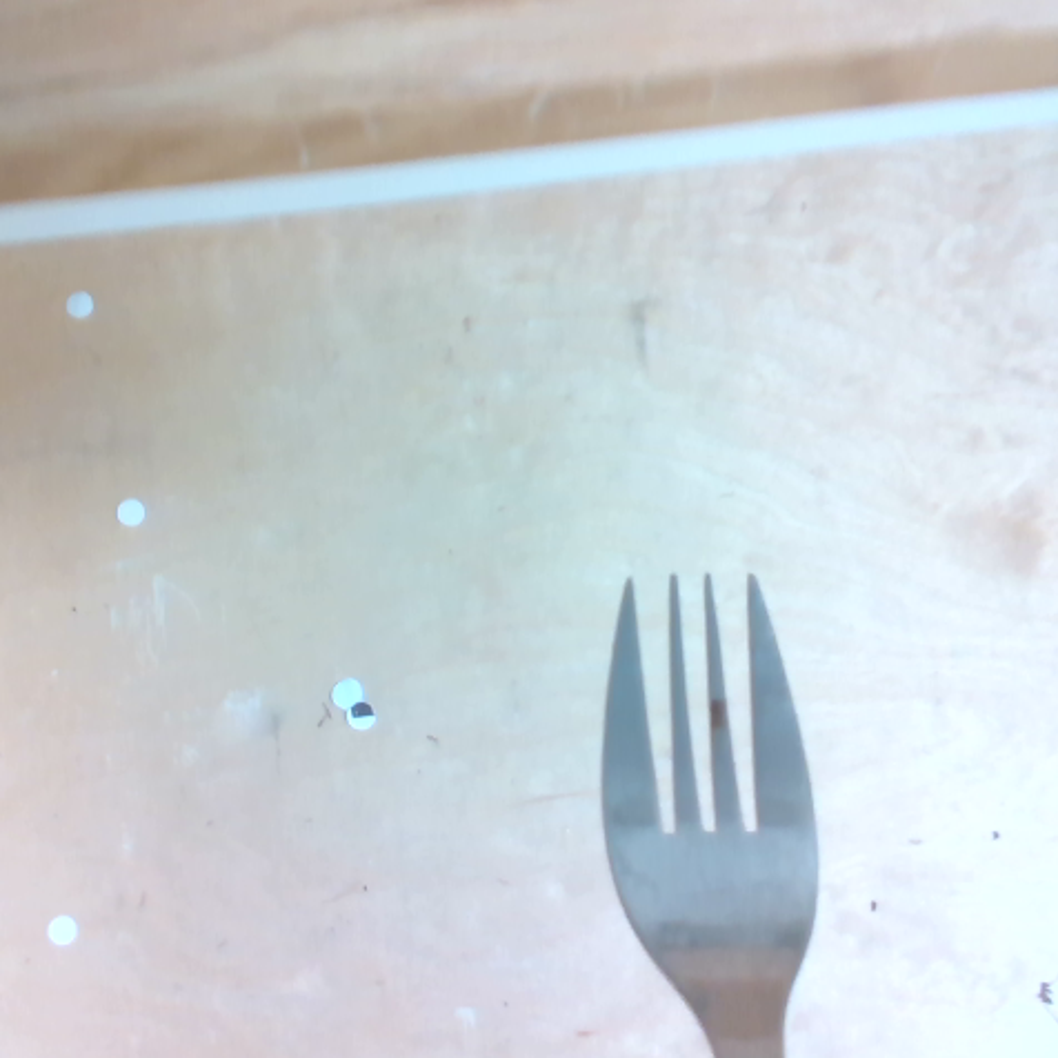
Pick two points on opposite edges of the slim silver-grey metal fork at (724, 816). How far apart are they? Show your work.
Real size ≈ 5.9 cm
Edge pixels: (603, 816), (814, 816)
Size in pixels = 814 − 603 = 211 px
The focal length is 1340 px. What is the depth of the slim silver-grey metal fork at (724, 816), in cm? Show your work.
Distance = focal length × real size / size in pixels = 1340 × 5.9 / 211 = 37.5 cm
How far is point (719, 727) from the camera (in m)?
0.38
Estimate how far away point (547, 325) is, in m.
0.40
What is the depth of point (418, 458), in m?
0.40
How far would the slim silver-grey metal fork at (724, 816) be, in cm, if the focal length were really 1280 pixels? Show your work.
Distance = focal length × real size / size in pixels = 1280 × 5.9 / 211 = 35.8 cm
